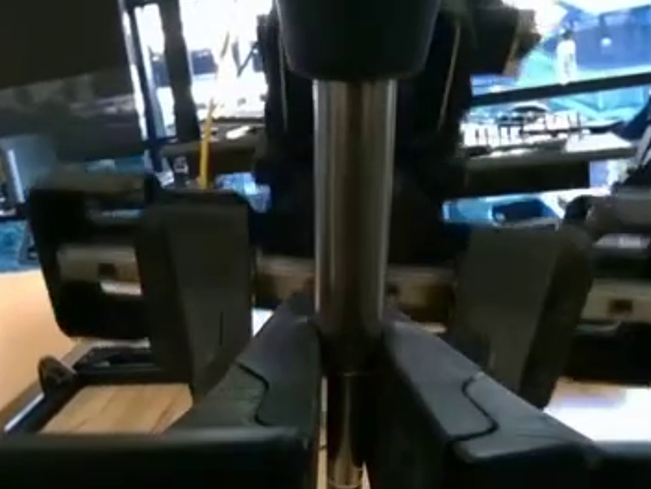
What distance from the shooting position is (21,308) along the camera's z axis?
1.21m

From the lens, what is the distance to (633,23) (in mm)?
3284

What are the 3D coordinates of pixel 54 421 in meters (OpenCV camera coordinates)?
(-0.334, 0.218, 0.715)

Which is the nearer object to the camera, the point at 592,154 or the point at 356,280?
the point at 356,280

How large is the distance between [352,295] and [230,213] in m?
0.07

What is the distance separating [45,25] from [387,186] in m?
3.72

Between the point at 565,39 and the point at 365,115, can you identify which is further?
the point at 565,39

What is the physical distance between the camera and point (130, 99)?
3.33 m

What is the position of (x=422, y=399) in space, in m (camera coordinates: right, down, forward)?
(0.010, 0.017, 0.068)

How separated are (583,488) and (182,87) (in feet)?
3.78

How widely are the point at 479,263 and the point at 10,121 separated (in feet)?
12.36

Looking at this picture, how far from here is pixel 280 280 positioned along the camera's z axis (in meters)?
0.17

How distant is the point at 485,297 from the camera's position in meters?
0.15

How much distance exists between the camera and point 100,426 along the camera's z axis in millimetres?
695

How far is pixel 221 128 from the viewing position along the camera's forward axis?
116.8cm

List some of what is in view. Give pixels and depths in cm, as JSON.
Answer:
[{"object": "screwdriver", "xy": [356, 156], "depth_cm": 7.4}]

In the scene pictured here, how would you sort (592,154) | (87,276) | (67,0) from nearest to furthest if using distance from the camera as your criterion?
1. (87,276)
2. (592,154)
3. (67,0)

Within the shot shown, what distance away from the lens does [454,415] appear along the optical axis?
0.213 feet
